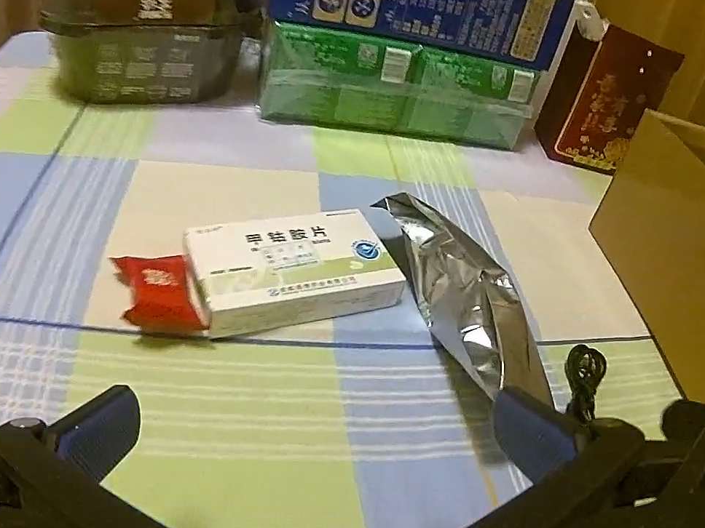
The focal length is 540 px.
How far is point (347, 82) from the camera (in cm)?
46.8
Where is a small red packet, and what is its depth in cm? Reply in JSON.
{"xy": [164, 310], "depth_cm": 28.2}
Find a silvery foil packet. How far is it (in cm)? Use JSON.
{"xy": [467, 300], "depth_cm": 28.3}
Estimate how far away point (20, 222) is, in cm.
33.7
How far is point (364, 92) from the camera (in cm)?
47.7
